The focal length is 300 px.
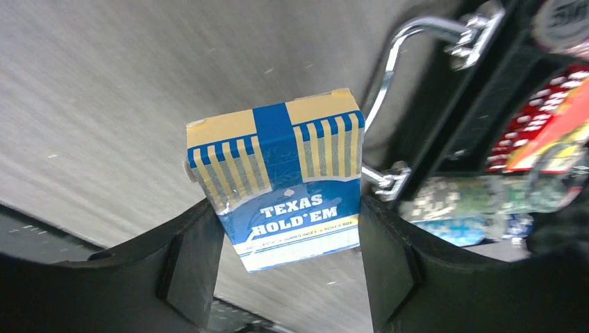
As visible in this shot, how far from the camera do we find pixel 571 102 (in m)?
0.219

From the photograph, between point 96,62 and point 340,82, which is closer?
point 96,62

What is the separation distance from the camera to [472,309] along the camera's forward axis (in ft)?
0.180

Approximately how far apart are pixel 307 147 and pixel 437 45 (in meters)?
0.137

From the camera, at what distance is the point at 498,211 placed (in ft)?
0.869

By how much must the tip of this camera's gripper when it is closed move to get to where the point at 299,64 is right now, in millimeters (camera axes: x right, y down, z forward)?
(6, -77, 24)

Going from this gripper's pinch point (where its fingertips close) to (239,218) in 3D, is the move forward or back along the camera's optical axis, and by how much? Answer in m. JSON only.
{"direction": "back", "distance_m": 0.020}

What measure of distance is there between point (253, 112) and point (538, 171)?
11.23 inches

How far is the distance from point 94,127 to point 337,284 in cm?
31.6

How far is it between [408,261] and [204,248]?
2.90 inches

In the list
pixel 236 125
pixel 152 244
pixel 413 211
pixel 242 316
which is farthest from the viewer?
pixel 242 316

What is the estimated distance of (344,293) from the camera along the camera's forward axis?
39.7 cm

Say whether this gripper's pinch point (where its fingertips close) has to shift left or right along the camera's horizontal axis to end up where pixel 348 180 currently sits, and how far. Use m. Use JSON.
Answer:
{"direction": "right", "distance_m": 0.026}

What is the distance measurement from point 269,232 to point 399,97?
0.134m

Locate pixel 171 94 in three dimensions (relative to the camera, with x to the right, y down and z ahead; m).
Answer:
(-0.067, -0.040, 0.163)

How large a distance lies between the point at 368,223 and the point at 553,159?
24.7cm

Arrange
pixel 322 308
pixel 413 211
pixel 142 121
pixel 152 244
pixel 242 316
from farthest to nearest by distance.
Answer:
pixel 322 308, pixel 242 316, pixel 413 211, pixel 142 121, pixel 152 244

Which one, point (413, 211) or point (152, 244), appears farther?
point (413, 211)

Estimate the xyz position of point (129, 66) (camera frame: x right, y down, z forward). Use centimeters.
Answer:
(-8.2, -5.0, 14.9)

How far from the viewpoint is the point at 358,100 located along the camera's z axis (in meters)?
0.201

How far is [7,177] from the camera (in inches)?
6.61

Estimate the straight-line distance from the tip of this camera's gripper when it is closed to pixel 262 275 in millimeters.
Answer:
188

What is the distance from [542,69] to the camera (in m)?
0.207

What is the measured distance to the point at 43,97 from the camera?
14.7cm

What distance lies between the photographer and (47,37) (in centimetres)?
13.2

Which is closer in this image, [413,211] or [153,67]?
[153,67]

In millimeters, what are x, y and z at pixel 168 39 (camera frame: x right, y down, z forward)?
(-62, -63, 146)
